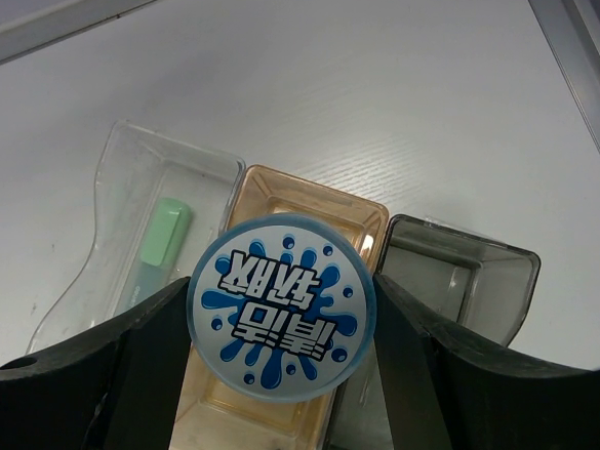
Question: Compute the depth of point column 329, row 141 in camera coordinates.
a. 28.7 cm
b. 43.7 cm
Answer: a

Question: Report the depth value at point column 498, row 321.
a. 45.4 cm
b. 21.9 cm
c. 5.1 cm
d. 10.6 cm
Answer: b

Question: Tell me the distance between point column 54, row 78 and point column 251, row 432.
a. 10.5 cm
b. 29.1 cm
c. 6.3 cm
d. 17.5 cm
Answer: b

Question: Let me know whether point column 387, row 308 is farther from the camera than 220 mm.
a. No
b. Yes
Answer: a

